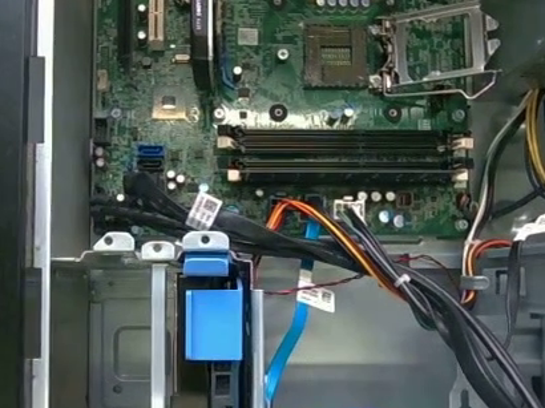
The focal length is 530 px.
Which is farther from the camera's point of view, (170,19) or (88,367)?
(170,19)

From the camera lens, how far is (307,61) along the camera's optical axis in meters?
0.36

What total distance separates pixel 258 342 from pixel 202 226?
3.33 inches

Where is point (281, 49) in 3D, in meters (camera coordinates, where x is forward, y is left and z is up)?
(0.356, -0.005, 0.100)

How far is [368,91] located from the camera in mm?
359

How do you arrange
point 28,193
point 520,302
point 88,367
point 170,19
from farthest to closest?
point 170,19 → point 88,367 → point 520,302 → point 28,193

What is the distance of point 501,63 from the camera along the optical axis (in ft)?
1.11

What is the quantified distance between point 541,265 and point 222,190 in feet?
0.60

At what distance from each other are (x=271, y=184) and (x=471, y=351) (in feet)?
0.50

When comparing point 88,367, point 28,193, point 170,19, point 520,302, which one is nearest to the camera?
point 28,193

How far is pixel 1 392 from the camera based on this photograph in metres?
0.17

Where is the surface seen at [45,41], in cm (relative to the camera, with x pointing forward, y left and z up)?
(19.0, 8.2, 5.9)

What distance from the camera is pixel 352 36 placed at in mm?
362

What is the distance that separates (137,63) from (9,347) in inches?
8.95

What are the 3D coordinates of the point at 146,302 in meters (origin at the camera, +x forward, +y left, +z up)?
(0.339, 0.083, -0.065)

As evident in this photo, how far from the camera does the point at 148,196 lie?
28.2 centimetres

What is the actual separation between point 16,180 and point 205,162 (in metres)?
0.17

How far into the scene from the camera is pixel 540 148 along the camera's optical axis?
37.6 centimetres

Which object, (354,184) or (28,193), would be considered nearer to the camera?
(28,193)

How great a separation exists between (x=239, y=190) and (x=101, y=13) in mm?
148

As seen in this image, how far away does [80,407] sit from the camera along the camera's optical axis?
299 mm

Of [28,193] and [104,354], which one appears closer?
[28,193]

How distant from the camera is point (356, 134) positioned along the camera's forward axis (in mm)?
348
